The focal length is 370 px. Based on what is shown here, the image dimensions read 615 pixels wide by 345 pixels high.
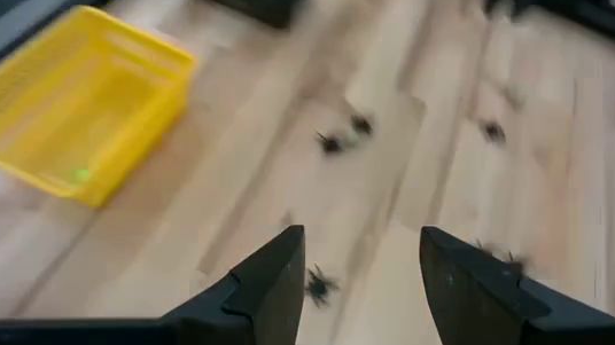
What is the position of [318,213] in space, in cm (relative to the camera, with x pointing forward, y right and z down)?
(33.0, 1.0, 3.7)

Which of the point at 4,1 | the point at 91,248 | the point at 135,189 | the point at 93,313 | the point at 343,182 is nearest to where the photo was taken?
the point at 93,313

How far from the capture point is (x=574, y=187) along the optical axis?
15.22 inches

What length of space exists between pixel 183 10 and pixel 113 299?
313 millimetres

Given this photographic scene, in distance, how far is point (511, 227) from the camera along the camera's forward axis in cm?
35.2

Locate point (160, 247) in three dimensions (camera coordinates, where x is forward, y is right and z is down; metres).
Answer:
(0.298, -0.116, 0.059)

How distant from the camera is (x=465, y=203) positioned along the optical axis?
357mm

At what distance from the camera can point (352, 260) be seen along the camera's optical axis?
0.314 meters

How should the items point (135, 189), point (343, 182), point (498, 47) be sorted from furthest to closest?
point (498, 47), point (343, 182), point (135, 189)

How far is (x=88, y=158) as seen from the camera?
32.5 cm

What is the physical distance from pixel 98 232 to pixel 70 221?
0.90 inches

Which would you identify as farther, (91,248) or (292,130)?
(292,130)

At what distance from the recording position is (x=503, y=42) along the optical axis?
48.6 centimetres

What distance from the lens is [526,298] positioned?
0.203 ft

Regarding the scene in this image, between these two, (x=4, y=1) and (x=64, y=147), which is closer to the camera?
(x=64, y=147)

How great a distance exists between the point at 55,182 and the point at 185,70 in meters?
0.139

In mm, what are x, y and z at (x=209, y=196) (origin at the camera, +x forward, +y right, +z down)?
(324, -84, 21)

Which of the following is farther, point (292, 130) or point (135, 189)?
point (292, 130)

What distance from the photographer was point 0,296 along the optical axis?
26.8cm

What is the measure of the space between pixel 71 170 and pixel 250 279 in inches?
12.18

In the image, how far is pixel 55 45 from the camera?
31.5 cm

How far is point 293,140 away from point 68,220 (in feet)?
0.646

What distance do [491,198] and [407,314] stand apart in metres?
0.153
